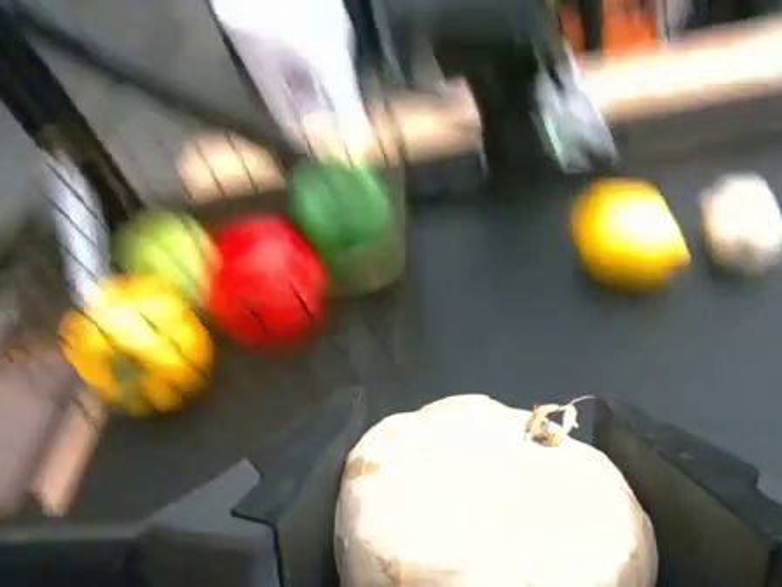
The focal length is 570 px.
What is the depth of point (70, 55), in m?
0.407
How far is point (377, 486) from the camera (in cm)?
7.8
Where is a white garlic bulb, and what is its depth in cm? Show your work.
Location: (740, 215)
Edge pixels: (731, 176), (755, 274)
Size in the image = sqrt((755 - 731)**2 + (274 - 176)**2) = 101 px
Actual size ~ 6.9 cm
Distance from the camera = focal length * actual size / size in the image = 570 * 6.9 / 101 = 38.9 cm
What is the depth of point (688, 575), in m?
0.075
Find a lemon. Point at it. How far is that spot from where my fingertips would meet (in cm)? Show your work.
Where the fingertips would meet: at (491, 413), depth ~ 10.9 cm
Lemon: at (629, 238), depth ~ 36.5 cm
Ahead = object depth - fingertip depth = 36.5 - 10.9 = 25.6 cm
Right of the fingertips ~ 11.4 cm
Down from the fingertips ~ -7.0 cm
Total distance = sqrt(ahead**2 + right**2 + down**2) = sqrt(25.6**2 + 11.4**2 + (-7.0)**2) = 28.9 cm
